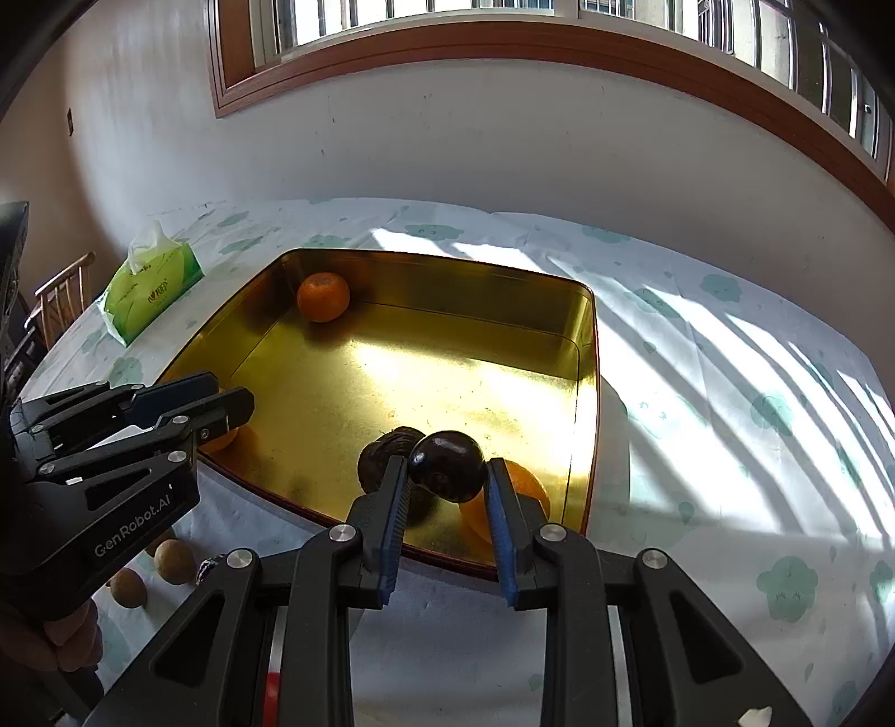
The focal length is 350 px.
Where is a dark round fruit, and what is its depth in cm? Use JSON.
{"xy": [446, 465], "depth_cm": 11.0}
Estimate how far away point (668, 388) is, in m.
0.205
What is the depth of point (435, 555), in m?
0.099
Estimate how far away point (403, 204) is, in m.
0.415
